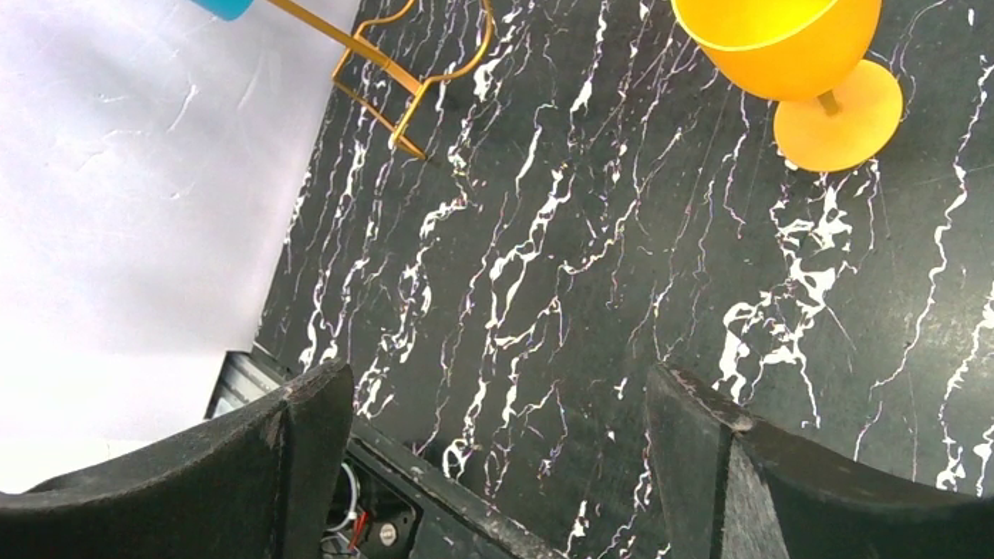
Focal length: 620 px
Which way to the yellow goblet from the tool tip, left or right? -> Right.
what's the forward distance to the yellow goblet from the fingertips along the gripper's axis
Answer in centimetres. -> Roughly 23.6 centimeters ahead of the tips.
